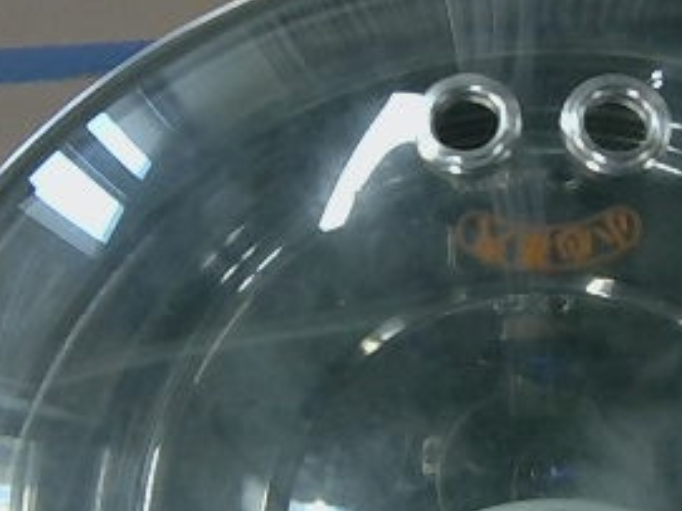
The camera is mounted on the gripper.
Input: Find the distance between the surface at column 197, row 429 and the surface at column 655, row 419.
Output: ~97 mm
Input: From the camera's viewpoint, is the surface at column 502, row 41 closer in than the surface at column 655, row 419? Reply YES or NO.
Output: YES
Input: how far away is the surface at column 580, row 341 from the camera in this shot
Output: Roughly 246 mm from the viewpoint.
Input: Using depth, how far is the surface at column 240, row 421 from the surface at column 580, row 341?
Output: Looks like 74 mm.
Input: Camera distance of the surface at column 197, row 429?
Output: Around 248 mm.
Input: Compute the depth of the surface at column 245, row 406 in camera coordinates.
Output: The camera is 250 mm from the surface at column 245, row 406.
Input: How much distance lies between the surface at column 245, row 406 and the surface at column 645, row 172, point to point?
Output: It comes to 97 mm.
